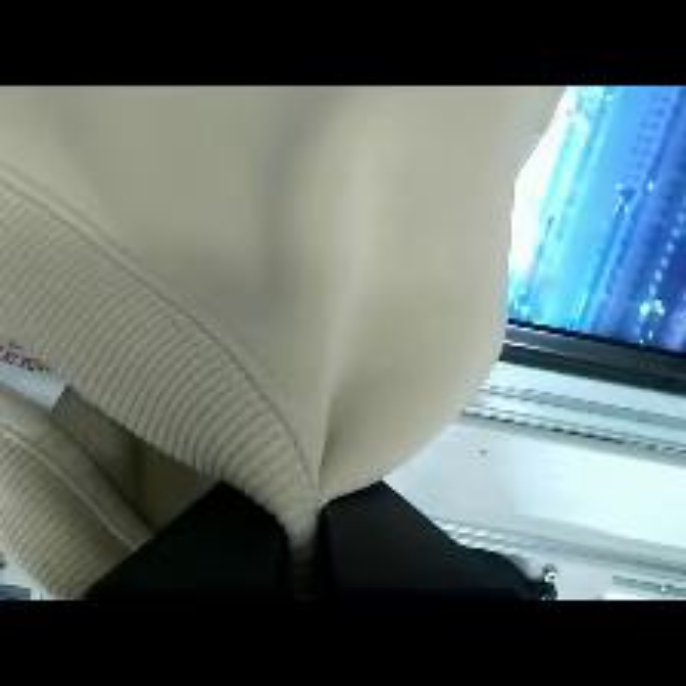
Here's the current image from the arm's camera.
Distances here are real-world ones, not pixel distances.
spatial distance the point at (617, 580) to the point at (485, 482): 0.116m
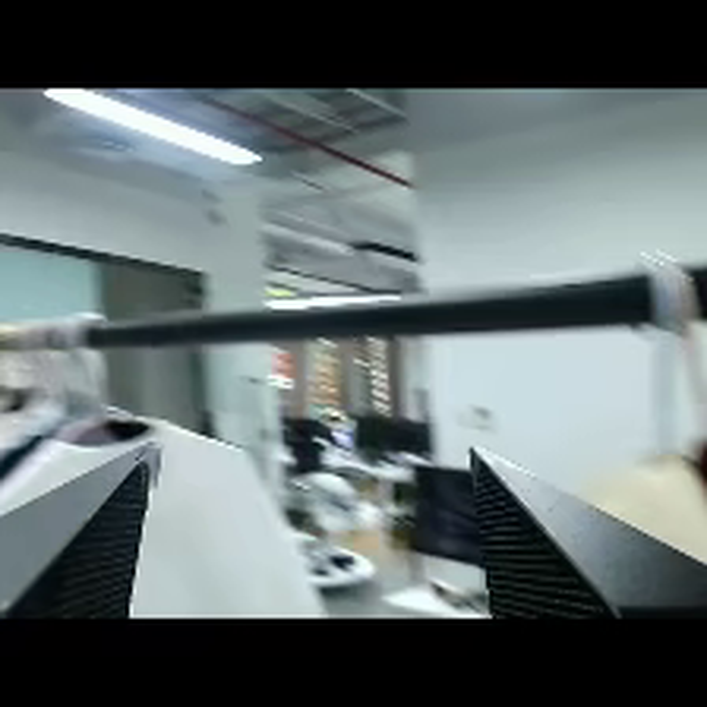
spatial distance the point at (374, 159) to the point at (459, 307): 4.006m
